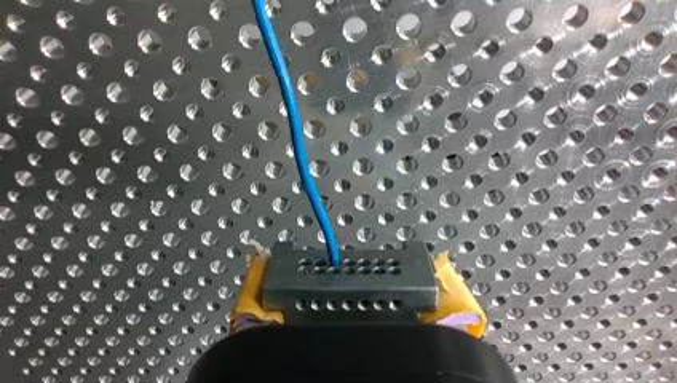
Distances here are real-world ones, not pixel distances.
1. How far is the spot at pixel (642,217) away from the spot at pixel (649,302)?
That's roughly 6.2 centimetres.
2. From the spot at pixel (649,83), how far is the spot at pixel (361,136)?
approx 11.6 centimetres
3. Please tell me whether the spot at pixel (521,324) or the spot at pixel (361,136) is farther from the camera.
The spot at pixel (521,324) sits farther back.
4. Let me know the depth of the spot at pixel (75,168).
22.4 centimetres or so.
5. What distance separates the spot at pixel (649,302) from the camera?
Close to 26.2 centimetres.
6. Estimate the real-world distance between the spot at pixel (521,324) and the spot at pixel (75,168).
Estimated: 24.8 centimetres.
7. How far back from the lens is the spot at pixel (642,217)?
22.9 centimetres from the camera.
